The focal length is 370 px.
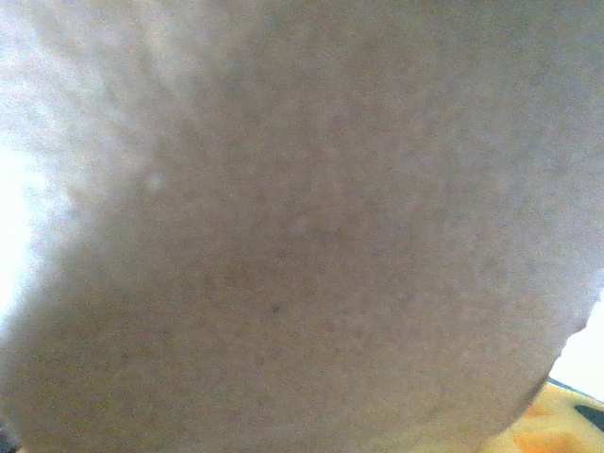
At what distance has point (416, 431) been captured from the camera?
42mm

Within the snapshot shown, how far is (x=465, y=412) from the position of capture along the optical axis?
0.04 metres
